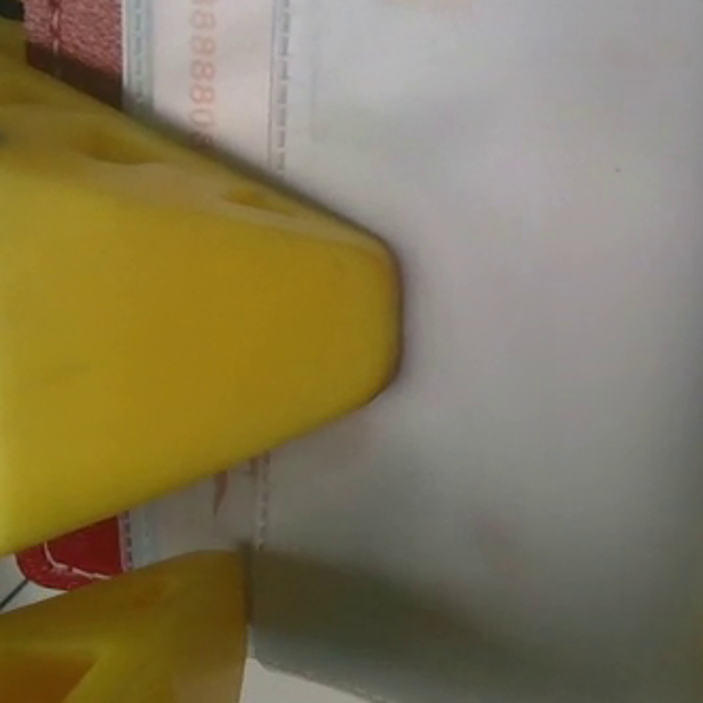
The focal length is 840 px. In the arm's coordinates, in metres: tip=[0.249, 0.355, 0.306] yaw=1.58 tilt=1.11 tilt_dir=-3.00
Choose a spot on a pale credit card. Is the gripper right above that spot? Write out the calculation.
Pale credit card: at (476, 62)
Going straight down, the gripper lands at: (472, 592)
Error right in the picture ≈ 0.013 m
Error up in the picture ≈ 0.029 m
Picture right, in the arm's axes = (cos(yaw), sin(yaw)) = (cos(1.58), sin(1.58)) = (-0.009, 1.000)
Picture up, in the arm's axes = (-sin(yaw), cos(yaw)) = (-1.000, -0.009)
Move = error right * picture right + error up * picture up = 0.013 * (-0.009, 1.000) + 0.029 * (-1.000, -0.009) = (-0.029, 0.013) m
New position = tip + move = (0.249, 0.355) + (-0.029, 0.013) = (0.220, 0.368) m
Distance to move = sqrt((-0.029)^2 + 0.013^2) = 0.032 m
Lined up (within 0.02 m)? 0.032 >= 0.02, so no
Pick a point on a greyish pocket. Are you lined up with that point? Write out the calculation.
Greyish pocket: at (625, 298)
Going straight down, the gripper lands at: (472, 592)
Error right in the picture ≈ 0.022 m
Error up in the picture ≈ 0.014 m
Picture right, in the arm's axes = (cos(yaw), sin(yaw)) = (cos(1.58), sin(1.58)) = (-0.009, 1.000)
Picture up, in the arm's axes = (-sin(yaw), cos(yaw)) = (-1.000, -0.009)
Move = error right * picture right + error up * picture up = 0.022 * (-0.009, 1.000) + 0.014 * (-1.000, -0.009) = (-0.014, 0.022) m
New position = tip + move = (0.249, 0.355) + (-0.014, 0.022) = (0.235, 0.377) m
Distance to move = sqrt((-0.014)^2 + 0.022^2) = 0.026 m
Lined up (within 0.02 m)? 0.026 >= 0.02, so no
